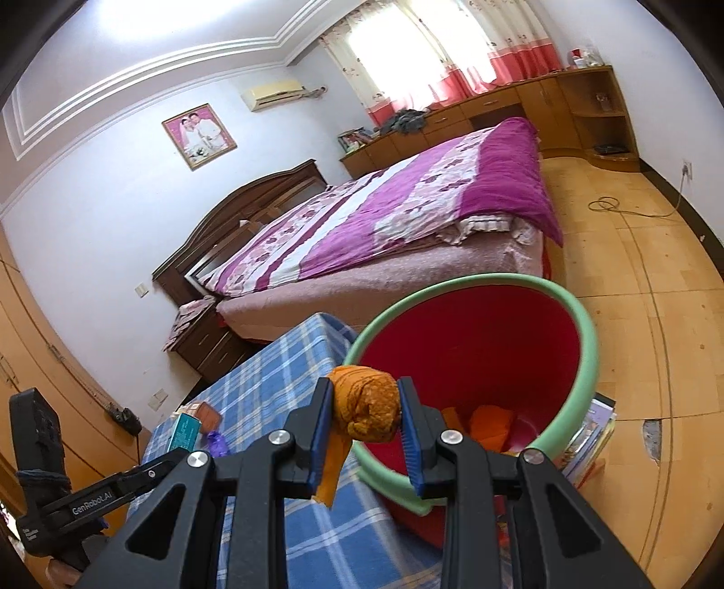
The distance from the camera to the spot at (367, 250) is 0.83 m.
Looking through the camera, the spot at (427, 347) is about 0.35 m away.
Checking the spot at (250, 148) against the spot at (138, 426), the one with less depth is the spot at (138, 426).
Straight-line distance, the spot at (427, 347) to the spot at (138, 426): 1.85 m.
